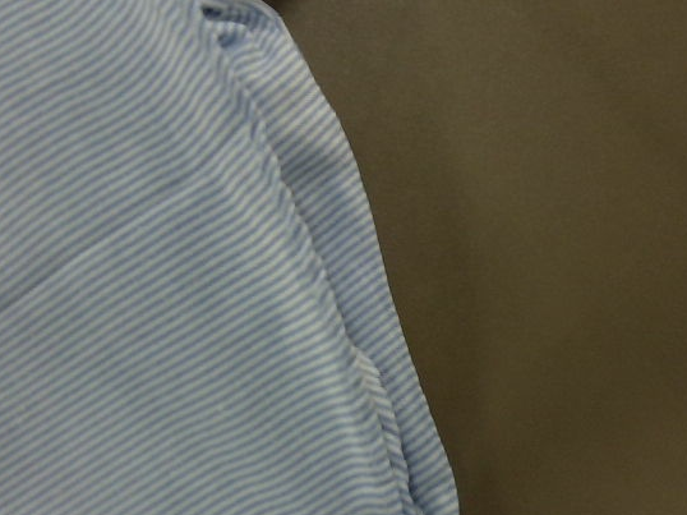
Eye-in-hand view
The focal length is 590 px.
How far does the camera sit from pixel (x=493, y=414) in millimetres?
151

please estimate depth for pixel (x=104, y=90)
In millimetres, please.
151

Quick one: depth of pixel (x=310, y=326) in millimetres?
145

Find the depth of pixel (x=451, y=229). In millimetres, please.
152

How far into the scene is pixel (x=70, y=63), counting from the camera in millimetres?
151

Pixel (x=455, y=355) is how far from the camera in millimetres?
152

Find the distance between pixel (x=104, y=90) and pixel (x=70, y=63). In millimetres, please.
11

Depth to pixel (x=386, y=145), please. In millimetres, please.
154

